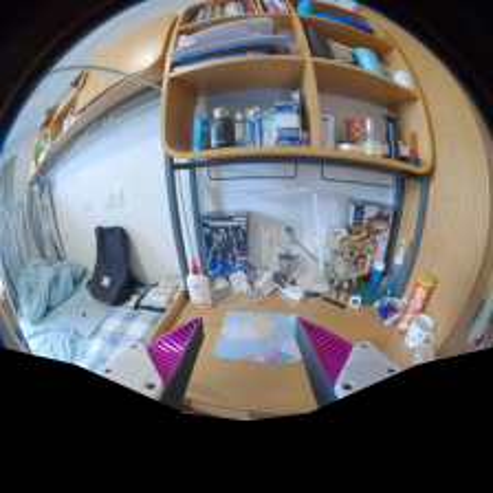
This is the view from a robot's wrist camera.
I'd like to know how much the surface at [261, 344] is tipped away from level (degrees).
0 deg.
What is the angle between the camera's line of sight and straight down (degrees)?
66 deg.
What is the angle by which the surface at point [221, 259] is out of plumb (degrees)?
0 deg.
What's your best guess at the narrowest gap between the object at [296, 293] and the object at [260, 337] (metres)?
0.070 m.
